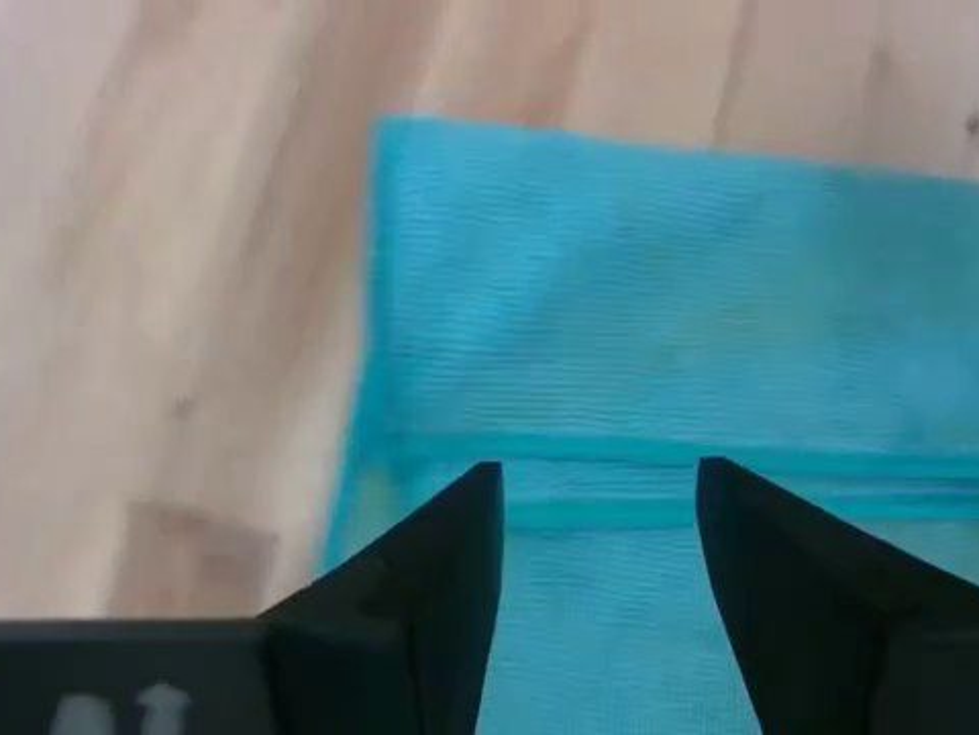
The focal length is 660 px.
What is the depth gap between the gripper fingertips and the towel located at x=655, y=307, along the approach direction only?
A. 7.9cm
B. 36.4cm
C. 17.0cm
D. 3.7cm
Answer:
A.
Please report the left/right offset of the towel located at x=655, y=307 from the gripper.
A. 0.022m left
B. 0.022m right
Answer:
B.
